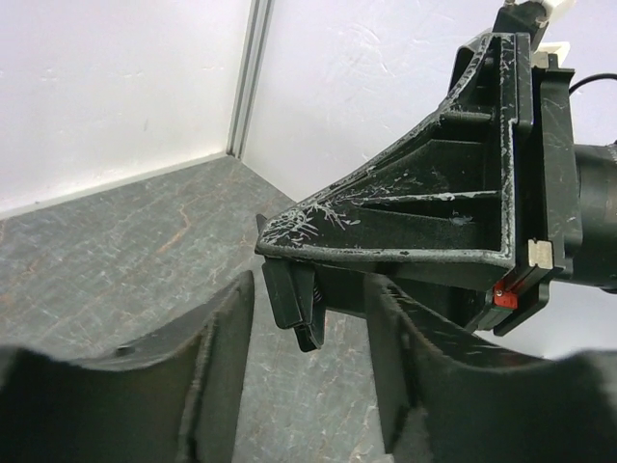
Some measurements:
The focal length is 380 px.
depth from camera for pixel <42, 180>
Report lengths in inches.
It's 22.3in away.
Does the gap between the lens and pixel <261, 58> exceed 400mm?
Yes
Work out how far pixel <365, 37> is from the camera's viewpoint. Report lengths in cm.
Approximately 60.3cm.
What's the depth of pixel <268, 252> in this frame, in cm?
Somewhere near 13.3cm.
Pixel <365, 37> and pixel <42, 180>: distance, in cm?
My estimate is 54.9cm.
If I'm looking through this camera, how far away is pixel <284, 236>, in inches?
5.2in or so.
